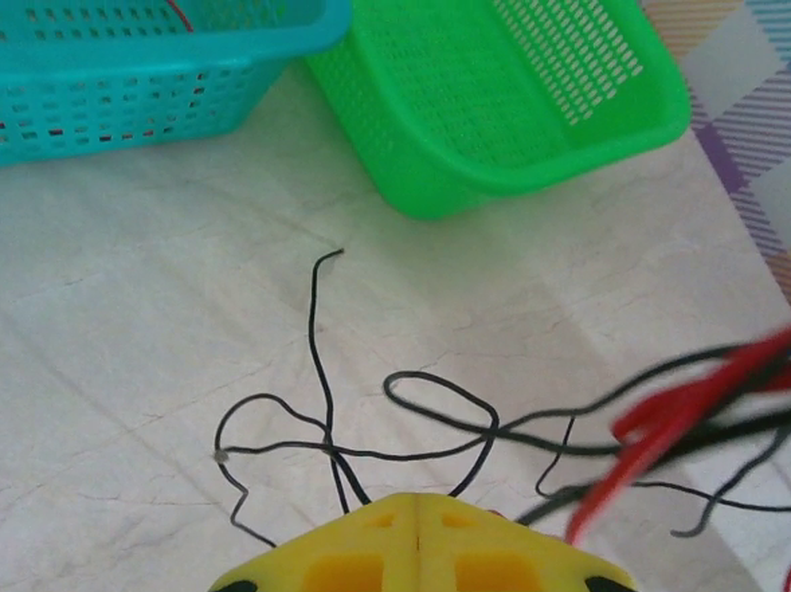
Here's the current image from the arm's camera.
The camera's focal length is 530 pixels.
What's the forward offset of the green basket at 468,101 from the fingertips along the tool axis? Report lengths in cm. 39.1 centimetres
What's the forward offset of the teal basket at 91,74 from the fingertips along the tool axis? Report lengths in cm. 14.3 centimetres
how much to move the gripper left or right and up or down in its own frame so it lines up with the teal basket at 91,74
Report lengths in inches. left: 4.6 inches; up: 2.8 inches
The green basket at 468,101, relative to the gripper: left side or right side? right
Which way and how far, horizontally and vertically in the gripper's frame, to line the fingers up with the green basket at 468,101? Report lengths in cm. right: 4.4 centimetres; up: 4.8 centimetres
